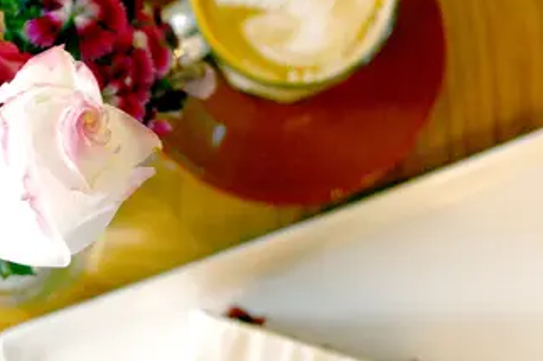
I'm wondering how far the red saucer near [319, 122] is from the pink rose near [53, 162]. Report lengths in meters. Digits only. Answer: 0.248
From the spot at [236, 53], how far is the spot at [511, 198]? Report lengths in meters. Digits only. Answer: 0.145
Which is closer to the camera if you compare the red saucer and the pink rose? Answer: pink rose
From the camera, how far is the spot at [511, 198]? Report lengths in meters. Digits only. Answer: 0.615
